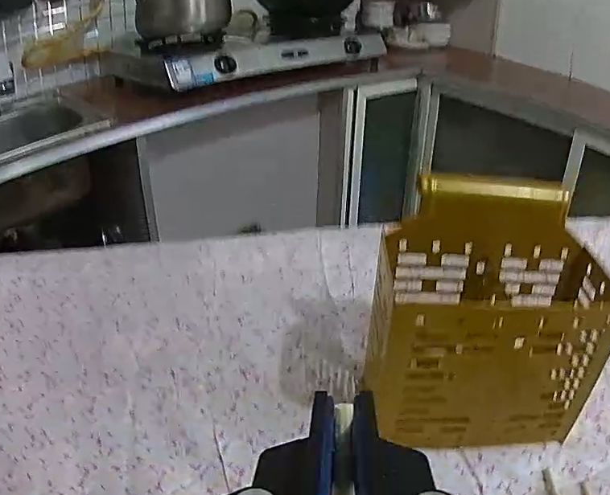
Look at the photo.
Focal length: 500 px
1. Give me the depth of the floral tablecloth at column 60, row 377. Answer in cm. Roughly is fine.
About 36 cm
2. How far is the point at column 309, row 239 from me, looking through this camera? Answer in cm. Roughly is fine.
About 54 cm
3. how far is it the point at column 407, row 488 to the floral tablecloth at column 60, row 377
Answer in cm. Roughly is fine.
About 36 cm
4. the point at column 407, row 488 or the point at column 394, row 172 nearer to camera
The point at column 407, row 488
